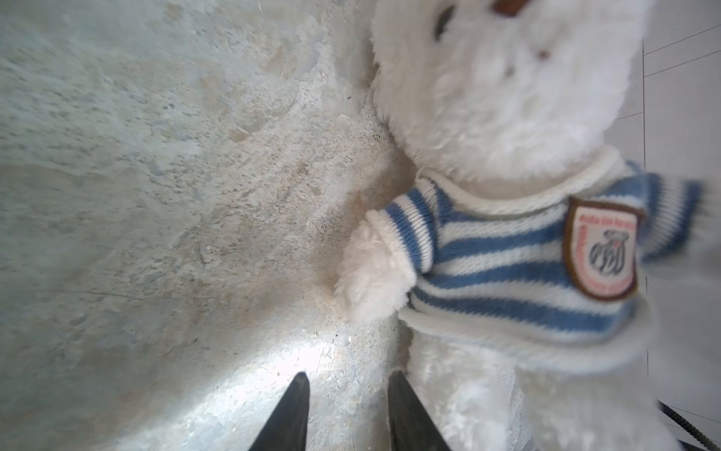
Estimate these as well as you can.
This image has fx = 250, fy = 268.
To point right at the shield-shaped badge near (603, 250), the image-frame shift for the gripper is up.
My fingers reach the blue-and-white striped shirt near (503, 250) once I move 0.07m right, 0.03m up and 0.04m forward.
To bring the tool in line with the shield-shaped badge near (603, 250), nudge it right.
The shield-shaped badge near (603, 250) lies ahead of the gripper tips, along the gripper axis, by 0.02m.
